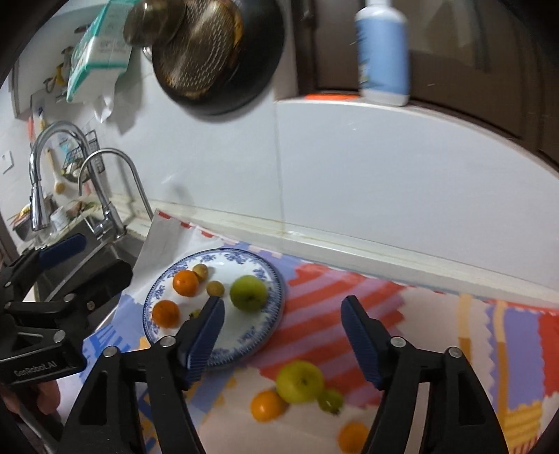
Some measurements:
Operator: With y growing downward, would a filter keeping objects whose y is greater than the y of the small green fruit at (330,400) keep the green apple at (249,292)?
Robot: no
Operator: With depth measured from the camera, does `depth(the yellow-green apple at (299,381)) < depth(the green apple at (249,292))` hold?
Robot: yes
